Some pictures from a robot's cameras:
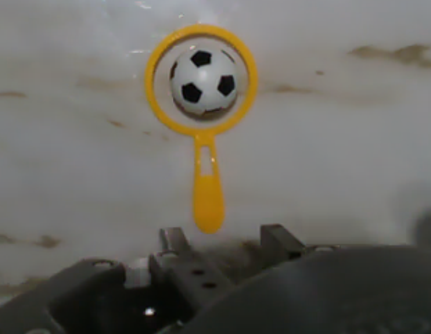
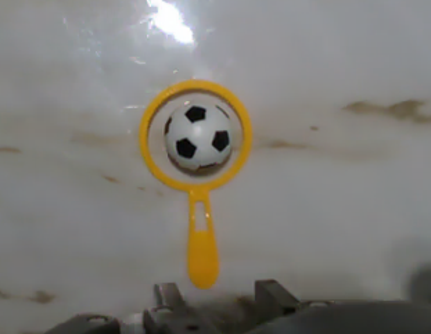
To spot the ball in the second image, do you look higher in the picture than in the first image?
No.

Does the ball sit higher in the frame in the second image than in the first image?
No.

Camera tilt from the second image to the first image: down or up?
Down.

